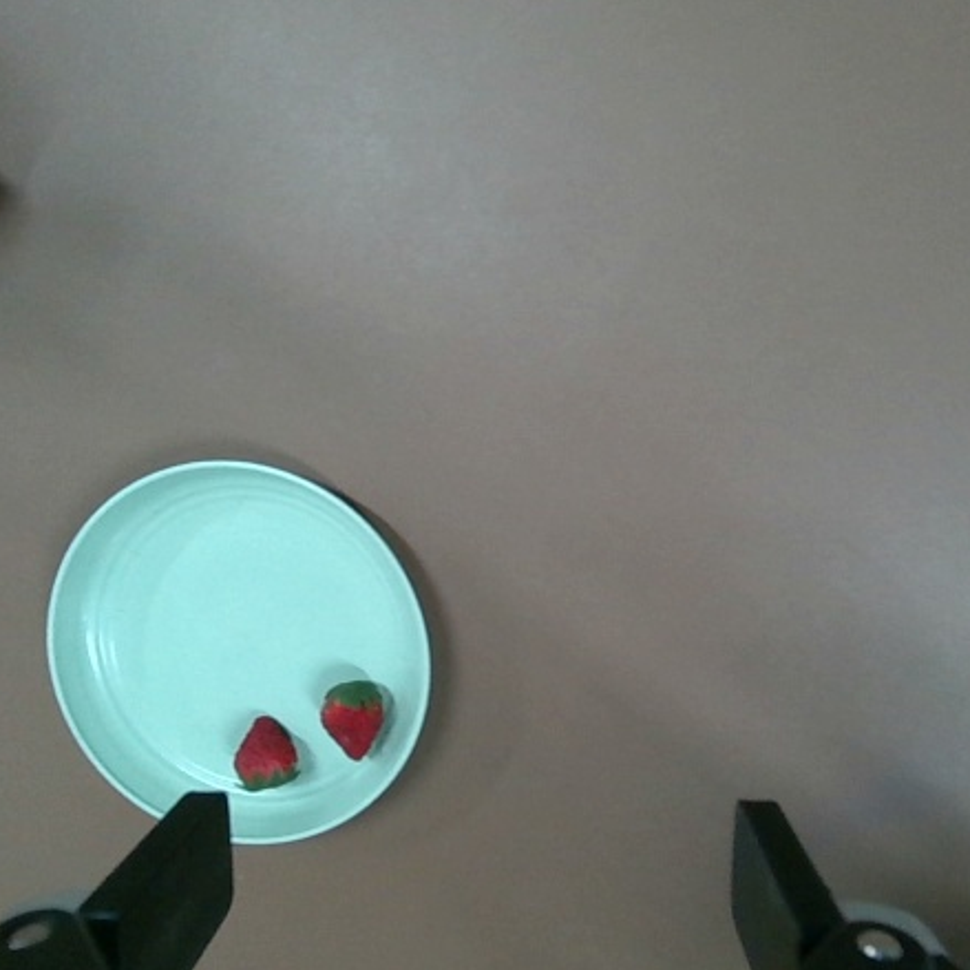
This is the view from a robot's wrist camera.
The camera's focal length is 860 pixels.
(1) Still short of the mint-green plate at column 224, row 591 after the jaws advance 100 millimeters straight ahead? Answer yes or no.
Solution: yes
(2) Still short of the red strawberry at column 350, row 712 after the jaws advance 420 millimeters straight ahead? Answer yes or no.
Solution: no
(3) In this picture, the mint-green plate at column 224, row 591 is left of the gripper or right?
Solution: left
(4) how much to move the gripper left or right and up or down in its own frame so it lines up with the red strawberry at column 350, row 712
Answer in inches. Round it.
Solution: 3 inches left, then 2 inches down
